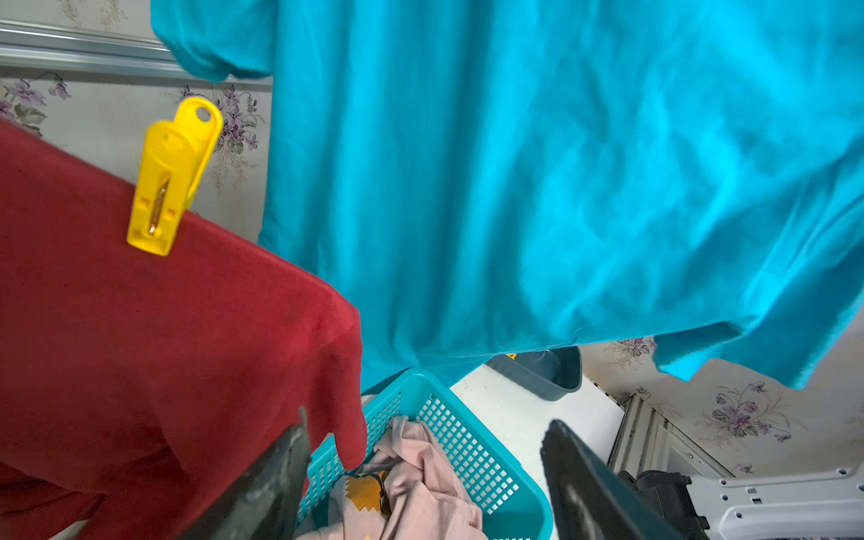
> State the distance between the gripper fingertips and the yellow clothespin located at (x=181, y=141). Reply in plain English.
Close to 0.118 m.
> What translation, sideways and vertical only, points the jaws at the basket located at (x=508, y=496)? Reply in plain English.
Go 0.115 m right and 0.372 m down.
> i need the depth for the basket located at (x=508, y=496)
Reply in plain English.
Close to 0.423 m.
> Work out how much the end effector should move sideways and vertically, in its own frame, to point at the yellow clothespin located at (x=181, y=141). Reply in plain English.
It's 0.079 m left and 0.078 m up.
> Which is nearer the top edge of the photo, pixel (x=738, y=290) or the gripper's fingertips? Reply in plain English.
Pixel (x=738, y=290) is nearer the top of the photo than the gripper's fingertips.
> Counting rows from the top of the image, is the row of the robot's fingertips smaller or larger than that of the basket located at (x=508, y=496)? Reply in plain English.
The row number is smaller for the robot's fingertips.
